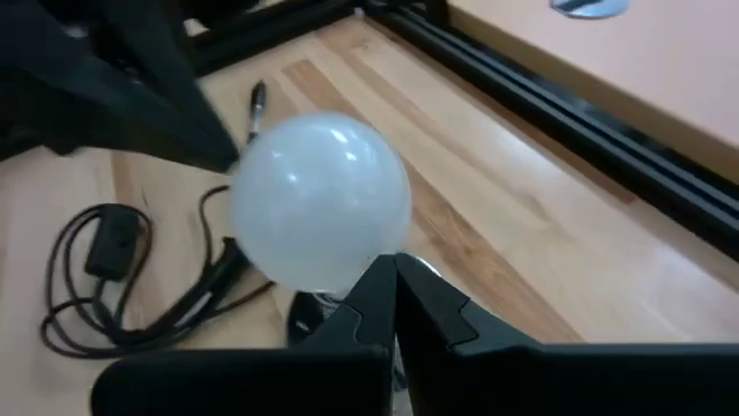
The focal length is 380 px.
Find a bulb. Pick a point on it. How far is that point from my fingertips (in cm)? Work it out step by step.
Where the fingertips would meet: at (405, 271), depth: about 10.9 cm
Bulb: at (321, 188), depth: about 11.6 cm
Ahead = object depth - fingertip depth = 11.6 - 10.9 = 0.7 cm
Right of the fingertips: about -2.5 cm
Down from the fingertips: about -2.4 cm
Distance = sqrt(ahead^2 + right^2 + down^2) = sqrt(0.7^2 + (-2.5)^2 + (-2.4)^2) = 3.5 cm
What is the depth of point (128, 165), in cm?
35.9
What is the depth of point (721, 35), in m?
0.334
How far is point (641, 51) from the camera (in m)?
0.337
